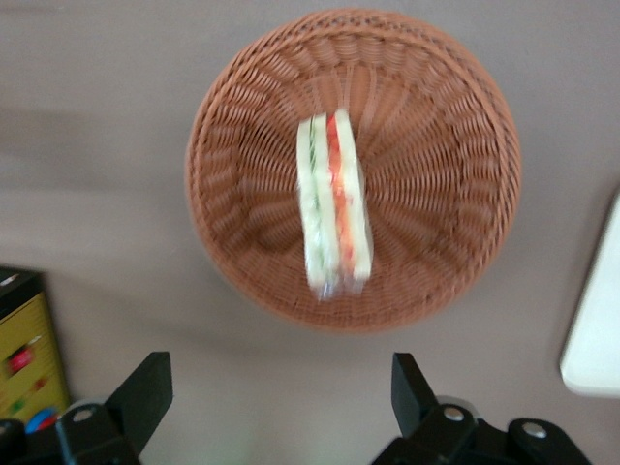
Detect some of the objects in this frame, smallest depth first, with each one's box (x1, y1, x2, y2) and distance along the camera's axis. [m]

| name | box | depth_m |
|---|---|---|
| wrapped sandwich | [296, 109, 373, 299] | 0.286 |
| brown wicker basket | [186, 9, 520, 332] | 0.352 |
| white rectangular object | [561, 194, 620, 397] | 0.437 |
| yellow black box | [0, 267, 70, 432] | 0.466 |

